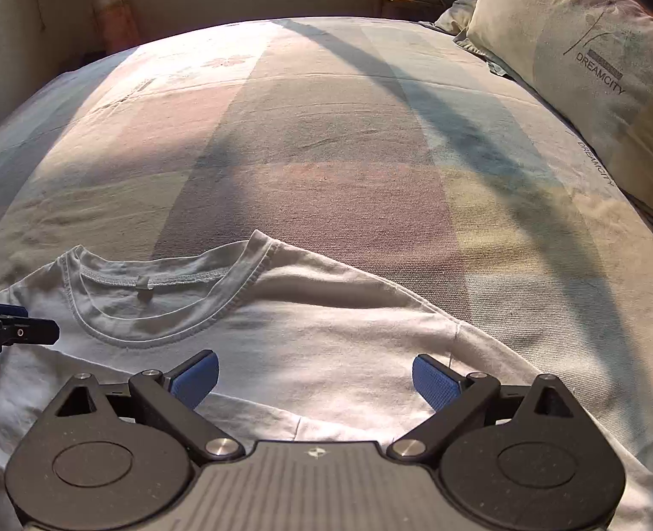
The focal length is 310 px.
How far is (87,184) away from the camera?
296mm

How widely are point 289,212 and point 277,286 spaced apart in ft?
0.234

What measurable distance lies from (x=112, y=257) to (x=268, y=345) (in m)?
0.166

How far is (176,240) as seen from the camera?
235 mm

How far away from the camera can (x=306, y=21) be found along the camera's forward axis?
83.9 cm

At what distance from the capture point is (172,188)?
276 millimetres

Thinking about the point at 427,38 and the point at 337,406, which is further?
the point at 427,38

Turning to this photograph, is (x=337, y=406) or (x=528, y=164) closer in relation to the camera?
(x=337, y=406)

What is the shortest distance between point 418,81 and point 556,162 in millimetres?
252

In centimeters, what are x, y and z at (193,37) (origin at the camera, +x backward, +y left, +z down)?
(-78.1, 42.7, -76.2)

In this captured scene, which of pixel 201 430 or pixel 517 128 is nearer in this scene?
pixel 201 430

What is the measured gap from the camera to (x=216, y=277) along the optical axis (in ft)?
0.688

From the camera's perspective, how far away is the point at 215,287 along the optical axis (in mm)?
204

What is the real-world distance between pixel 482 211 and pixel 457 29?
979 millimetres

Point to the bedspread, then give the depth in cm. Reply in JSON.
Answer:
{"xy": [328, 160], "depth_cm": 29.2}

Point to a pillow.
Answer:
[583, 75]

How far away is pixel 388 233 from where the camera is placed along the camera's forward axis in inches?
9.39

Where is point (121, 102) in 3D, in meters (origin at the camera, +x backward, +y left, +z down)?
(-0.437, 0.371, -0.306)

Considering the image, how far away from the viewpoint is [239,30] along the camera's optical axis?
78.2cm
